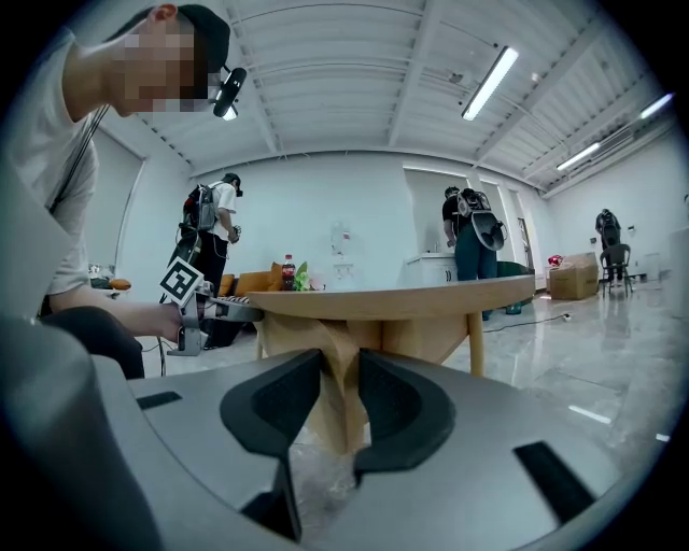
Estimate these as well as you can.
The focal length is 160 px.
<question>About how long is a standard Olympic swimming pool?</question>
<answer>50 metres</answer>
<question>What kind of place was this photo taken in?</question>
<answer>It is a large indoor room with white walls and a shiny floor.</answer>
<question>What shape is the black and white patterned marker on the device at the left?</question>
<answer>Square</answer>
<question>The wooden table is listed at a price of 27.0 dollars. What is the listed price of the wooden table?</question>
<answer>The wooden table is listed at 27.0 dollars.</answer>
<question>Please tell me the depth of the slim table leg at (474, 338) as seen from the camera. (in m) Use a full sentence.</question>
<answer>From where the picture was taken, the slim table leg at (474, 338) is about 0.30m away.</answer>
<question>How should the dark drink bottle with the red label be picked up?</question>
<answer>Grip it gently around the middle and keep it upright so it doesn't tip or get shaken.</answer>
